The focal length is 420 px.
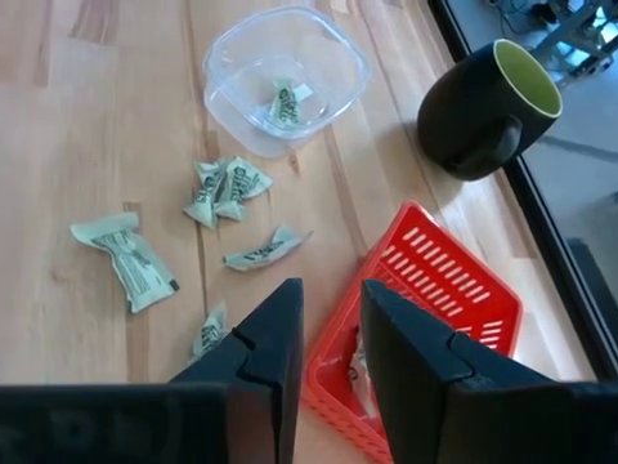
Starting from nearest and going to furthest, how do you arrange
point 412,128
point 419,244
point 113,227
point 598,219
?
point 113,227, point 419,244, point 412,128, point 598,219

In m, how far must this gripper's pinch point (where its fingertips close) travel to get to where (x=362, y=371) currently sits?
0.170

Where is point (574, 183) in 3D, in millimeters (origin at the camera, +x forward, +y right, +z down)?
(2461, 1551, -282)

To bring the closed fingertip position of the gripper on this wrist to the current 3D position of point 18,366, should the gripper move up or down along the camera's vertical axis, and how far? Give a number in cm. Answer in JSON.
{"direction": "down", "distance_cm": 4.6}

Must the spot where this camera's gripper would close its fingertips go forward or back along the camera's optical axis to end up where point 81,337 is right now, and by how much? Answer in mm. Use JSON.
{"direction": "forward", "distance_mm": 102}

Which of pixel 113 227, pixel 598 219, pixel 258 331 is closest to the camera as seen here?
pixel 258 331

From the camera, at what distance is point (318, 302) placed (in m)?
0.288

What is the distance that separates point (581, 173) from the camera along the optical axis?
8.392ft

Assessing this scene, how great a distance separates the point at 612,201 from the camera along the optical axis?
257.8 centimetres

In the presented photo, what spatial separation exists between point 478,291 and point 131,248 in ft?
0.773

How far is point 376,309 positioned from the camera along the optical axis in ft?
0.315

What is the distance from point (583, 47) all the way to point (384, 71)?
3396 mm

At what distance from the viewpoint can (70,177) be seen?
0.801ft

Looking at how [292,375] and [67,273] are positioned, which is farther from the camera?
[67,273]

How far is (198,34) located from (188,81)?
0.058 meters

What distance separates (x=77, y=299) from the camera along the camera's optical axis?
218mm

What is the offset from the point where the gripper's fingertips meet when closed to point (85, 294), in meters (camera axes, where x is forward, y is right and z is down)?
(0.112, -0.128, 0.016)

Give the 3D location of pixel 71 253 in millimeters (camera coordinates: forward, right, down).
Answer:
(227, -130, 12)

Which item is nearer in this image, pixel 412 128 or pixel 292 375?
pixel 292 375

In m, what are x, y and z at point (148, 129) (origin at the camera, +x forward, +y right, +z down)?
(0.284, -0.110, -0.070)

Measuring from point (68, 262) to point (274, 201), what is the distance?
0.459 feet

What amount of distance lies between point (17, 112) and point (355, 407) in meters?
0.272

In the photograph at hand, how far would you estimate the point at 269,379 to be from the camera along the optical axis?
6.0 cm

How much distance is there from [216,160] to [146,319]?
122mm

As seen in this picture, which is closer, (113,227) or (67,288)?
(67,288)

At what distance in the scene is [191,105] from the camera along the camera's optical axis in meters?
0.311

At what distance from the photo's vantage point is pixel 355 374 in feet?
0.868
